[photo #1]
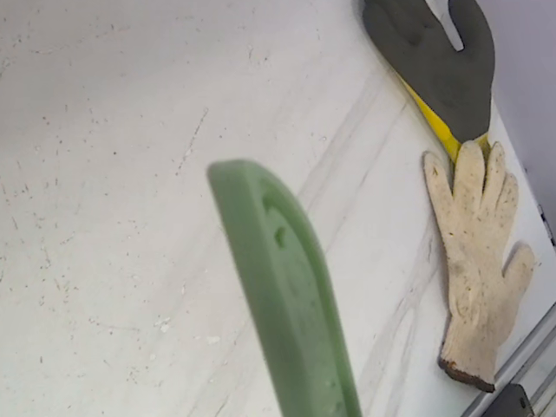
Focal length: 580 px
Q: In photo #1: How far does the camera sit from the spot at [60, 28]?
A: About 37.7 cm.
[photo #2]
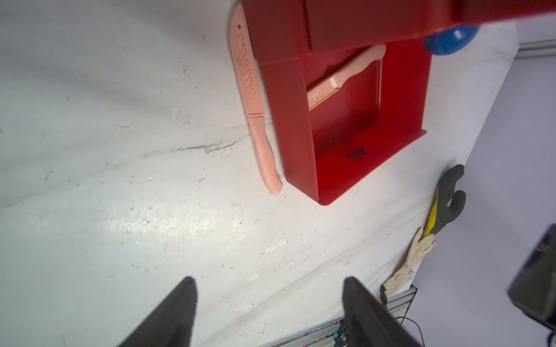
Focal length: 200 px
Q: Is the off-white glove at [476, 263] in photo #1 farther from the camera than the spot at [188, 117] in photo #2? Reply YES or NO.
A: YES.
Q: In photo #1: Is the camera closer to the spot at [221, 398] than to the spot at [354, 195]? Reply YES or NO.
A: YES.
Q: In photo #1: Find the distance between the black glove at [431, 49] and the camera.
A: About 54.0 cm.
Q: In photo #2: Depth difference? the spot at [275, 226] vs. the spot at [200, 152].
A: About 7.8 cm.
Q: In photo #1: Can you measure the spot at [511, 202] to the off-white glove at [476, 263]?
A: About 8.6 cm.
